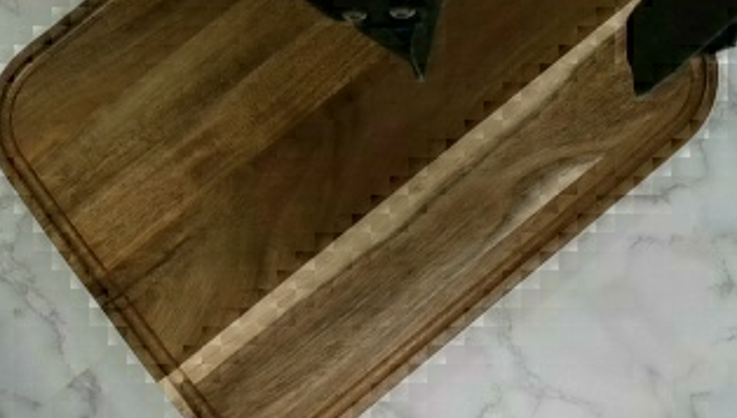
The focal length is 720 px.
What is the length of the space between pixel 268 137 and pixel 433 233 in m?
0.119

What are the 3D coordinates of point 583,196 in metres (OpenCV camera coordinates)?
(0.132, -0.008, 0.442)

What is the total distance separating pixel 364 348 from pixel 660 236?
196mm

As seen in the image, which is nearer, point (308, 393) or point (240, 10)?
point (308, 393)

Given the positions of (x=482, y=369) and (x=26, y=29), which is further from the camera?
(x=26, y=29)

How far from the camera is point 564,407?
431mm

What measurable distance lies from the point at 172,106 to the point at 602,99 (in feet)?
0.889

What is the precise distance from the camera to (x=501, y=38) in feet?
1.499

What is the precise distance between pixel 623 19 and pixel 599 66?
0.035 metres

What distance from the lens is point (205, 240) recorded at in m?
0.448

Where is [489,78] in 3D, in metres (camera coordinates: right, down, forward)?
(0.076, -0.082, 0.452)

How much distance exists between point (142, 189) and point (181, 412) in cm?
13.8

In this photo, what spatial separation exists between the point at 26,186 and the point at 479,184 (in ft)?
0.938

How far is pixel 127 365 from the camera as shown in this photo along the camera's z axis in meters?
0.452

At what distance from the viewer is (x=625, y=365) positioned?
1.421 ft

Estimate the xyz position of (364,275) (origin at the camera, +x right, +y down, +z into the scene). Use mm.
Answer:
(-2, 40, 437)

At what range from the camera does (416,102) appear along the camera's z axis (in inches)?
17.81

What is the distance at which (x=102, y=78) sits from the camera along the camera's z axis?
0.475 meters

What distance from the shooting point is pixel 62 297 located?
46.2 centimetres

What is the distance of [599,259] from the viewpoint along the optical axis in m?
0.445

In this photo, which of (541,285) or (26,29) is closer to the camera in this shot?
(541,285)
